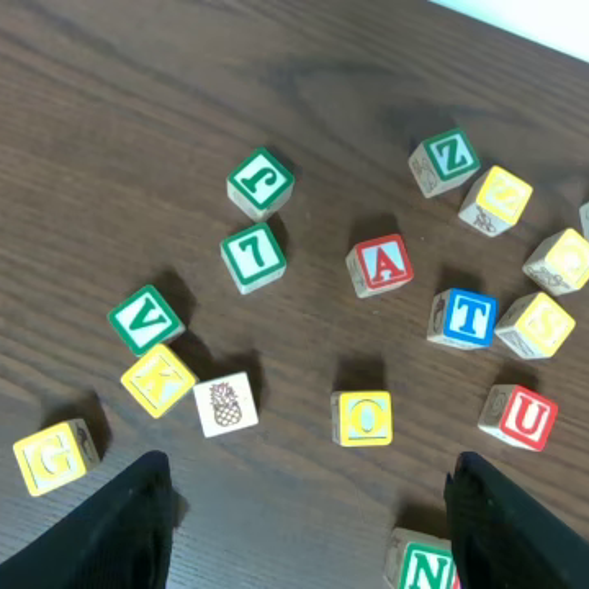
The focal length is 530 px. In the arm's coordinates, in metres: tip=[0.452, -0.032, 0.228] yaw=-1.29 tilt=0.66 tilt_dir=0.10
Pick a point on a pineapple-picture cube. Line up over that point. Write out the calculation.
Pineapple-picture cube: at (224, 398)
Spot straight below the gripper: (250, 426)
Offset right in the image ≈ -0.014 m
Offset up in the image ≈ 0.016 m
Image right, in the arm's axes = (cos(yaw), sin(yaw)) = (cos(-1.29), sin(-1.29)) = (0.277, -0.961)
Image up, in the arm's axes = (-sin(yaw), cos(yaw)) = (0.961, 0.277)
Move = offset right · image right + offset up · image up = -0.014 · (0.277, -0.961) + 0.016 · (0.961, 0.277) = (0.011, 0.018) m
New position = tip + move = (0.452, -0.032) + (0.011, 0.018) = (0.463, -0.014) m
Distance to move = √(0.011² + 0.018²) = 0.021 m
Lined up already (within 0.02 m)? 0.021 ≥ 0.02, so no
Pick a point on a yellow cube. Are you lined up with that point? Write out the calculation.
Yellow cube: at (562, 264)
Spot straight below the gripper: (250, 426)
Offset right in the image ≈ 0.191 m
Offset up in the image ≈ 0.100 m
Image right, in the arm's axes = (cos(yaw), sin(yaw)) = (cos(-1.29), sin(-1.29)) = (0.277, -0.961)
Image up, in the arm's axes = (-sin(yaw), cos(yaw)) = (0.961, 0.277)
Move = offset right · image right + offset up · image up = 0.191 · (0.277, -0.961) + 0.100 · (0.961, 0.277) = (0.149, -0.156) m
New position = tip + move = (0.452, -0.032) + (0.149, -0.156) = (0.601, -0.188) m
Distance to move = √(0.149² + (-0.156)²) = 0.216 m
Lined up (within 0.02 m)? 0.216 ≥ 0.02, so no
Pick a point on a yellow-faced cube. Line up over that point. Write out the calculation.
Yellow-faced cube: at (159, 382)
Spot straight below the gripper: (250, 426)
Offset right in the image ≈ -0.050 m
Offset up in the image ≈ 0.024 m
Image right, in the arm's axes = (cos(yaw), sin(yaw)) = (cos(-1.29), sin(-1.29)) = (0.277, -0.961)
Image up, in the arm's axes = (-sin(yaw), cos(yaw)) = (0.961, 0.277)
Move = offset right · image right + offset up · image up = -0.050 · (0.277, -0.961) + 0.024 · (0.961, 0.277) = (0.009, 0.055) m
New position = tip + move = (0.452, -0.032) + (0.009, 0.055) = (0.461, 0.023) m
Distance to move = √(0.009² + 0.055²) = 0.056 m
Lined up already (within 0.02 m)? 0.056 ≥ 0.02, so no
